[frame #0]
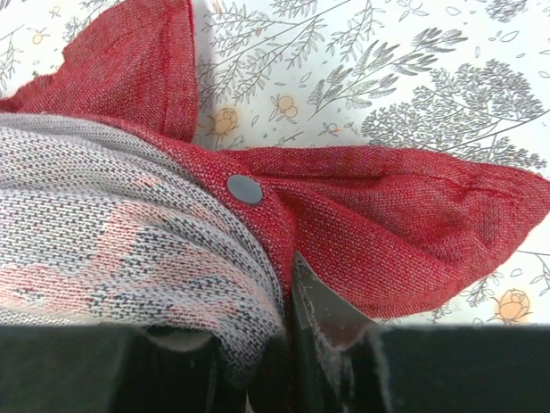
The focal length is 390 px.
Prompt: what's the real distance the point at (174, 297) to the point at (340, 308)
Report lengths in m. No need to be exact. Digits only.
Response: 0.04

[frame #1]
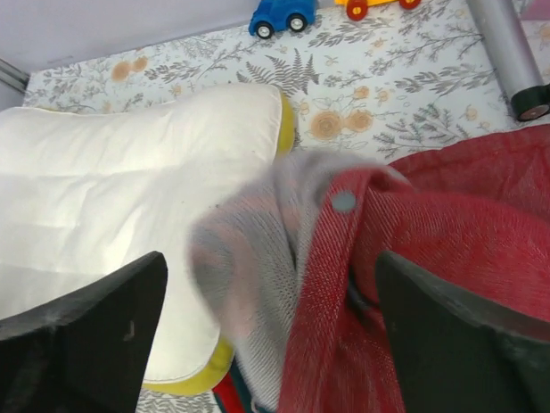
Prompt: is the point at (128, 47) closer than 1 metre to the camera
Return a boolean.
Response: True

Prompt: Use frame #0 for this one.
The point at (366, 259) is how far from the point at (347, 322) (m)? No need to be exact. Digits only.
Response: 0.12

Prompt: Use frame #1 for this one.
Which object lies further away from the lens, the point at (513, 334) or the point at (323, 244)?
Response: point at (323, 244)

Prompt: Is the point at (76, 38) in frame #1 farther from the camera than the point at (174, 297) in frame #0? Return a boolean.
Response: True

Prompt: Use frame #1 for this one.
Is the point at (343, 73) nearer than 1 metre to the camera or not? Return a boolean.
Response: True

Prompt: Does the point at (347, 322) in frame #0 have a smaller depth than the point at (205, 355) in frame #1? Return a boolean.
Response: True

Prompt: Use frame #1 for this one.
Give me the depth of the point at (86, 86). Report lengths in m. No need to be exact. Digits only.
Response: 0.67

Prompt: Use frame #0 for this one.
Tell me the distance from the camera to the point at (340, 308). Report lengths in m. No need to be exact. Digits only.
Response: 0.09

